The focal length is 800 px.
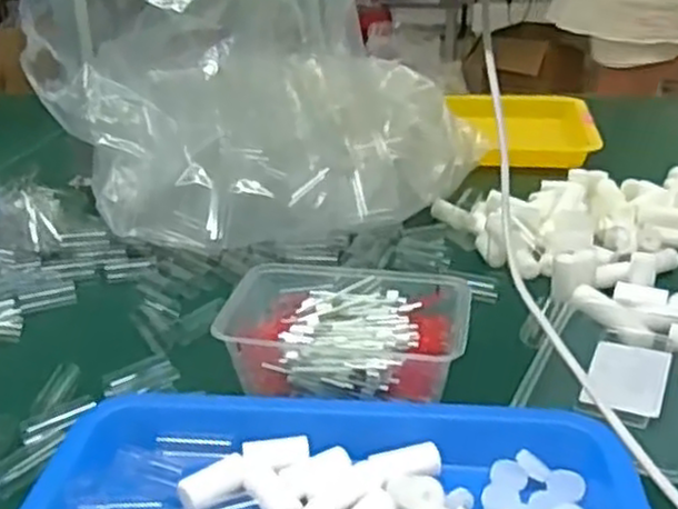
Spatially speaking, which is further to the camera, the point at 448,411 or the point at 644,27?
the point at 644,27

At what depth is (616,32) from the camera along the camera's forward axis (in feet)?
6.77

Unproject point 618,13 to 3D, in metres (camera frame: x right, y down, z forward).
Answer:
(0.727, -0.627, 2.081)

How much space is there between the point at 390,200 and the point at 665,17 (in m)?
1.46

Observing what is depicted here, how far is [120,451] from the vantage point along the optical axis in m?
0.48

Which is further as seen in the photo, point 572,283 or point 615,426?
point 572,283

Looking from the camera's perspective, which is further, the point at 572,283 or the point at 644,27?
the point at 644,27

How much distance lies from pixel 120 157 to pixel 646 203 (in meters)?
0.51

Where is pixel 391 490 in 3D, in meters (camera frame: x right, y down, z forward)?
(0.030, 0.134, 0.469)

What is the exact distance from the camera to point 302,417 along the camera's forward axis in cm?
52.2

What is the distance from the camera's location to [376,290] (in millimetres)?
607

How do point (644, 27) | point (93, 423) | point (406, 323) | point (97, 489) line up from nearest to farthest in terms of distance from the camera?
point (97, 489) < point (93, 423) < point (406, 323) < point (644, 27)

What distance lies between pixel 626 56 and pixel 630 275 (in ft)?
4.97

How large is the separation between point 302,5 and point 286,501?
55.1 centimetres

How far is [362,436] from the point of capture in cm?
50.4

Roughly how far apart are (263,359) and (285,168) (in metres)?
0.28

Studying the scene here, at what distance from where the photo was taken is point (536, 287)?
72.1 cm

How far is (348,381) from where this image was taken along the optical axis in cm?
54.3

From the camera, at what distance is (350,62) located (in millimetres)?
813

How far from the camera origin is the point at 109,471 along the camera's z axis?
469 millimetres

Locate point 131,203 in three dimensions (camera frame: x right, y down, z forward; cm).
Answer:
(-19.4, -4.7, 73.7)

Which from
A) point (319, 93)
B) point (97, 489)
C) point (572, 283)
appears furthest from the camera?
point (319, 93)

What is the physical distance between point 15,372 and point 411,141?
17.18 inches
